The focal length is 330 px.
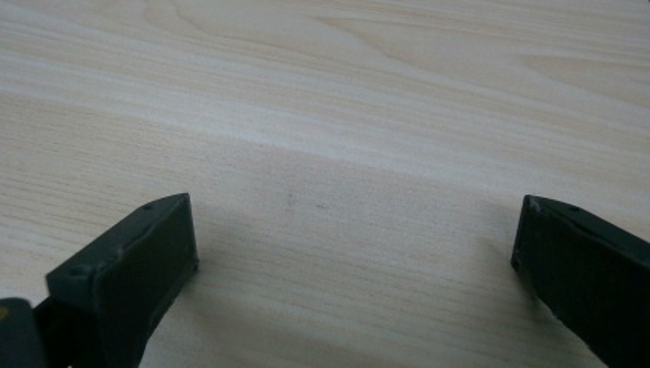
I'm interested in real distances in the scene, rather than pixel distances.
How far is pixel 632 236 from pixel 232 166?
0.105 meters

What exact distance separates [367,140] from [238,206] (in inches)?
1.97

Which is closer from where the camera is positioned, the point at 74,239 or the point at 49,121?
the point at 74,239

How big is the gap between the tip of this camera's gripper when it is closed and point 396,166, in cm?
2.0

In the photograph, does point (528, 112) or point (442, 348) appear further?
point (528, 112)

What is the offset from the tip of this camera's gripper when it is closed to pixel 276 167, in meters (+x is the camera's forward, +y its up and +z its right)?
(0.002, 0.012, -0.025)

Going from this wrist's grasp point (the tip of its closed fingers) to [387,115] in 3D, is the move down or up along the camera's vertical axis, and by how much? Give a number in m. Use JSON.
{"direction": "up", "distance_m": 0.032}

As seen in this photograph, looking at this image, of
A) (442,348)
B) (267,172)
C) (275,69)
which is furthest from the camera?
(275,69)

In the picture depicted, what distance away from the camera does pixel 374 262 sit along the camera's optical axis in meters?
0.100

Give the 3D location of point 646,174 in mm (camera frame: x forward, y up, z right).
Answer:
(114, 3, 111)

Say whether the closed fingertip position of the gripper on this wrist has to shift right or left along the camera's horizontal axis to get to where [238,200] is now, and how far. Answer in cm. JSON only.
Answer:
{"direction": "left", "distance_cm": 3.7}

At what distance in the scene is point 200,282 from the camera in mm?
97

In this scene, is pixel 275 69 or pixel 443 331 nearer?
pixel 443 331

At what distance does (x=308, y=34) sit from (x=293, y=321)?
115 mm

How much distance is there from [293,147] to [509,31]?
0.364 ft

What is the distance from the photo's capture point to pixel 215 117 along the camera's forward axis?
0.124 m

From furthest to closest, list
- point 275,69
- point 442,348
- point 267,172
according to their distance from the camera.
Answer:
point 275,69 > point 267,172 > point 442,348

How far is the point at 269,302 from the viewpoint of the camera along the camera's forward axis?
0.095 meters

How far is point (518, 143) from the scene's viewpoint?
0.390 ft

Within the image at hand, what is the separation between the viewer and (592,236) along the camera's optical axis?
0.065 metres

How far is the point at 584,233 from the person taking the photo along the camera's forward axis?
6.6 centimetres

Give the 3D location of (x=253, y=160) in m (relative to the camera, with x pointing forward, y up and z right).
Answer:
(0.116, 0.008, -0.024)

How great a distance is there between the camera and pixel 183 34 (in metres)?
0.144

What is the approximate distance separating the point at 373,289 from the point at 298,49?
100 millimetres

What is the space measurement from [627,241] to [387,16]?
0.413 feet

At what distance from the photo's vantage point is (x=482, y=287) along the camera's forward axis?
9.7 cm

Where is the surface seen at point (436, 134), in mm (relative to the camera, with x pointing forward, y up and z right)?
(121, 18, 40)
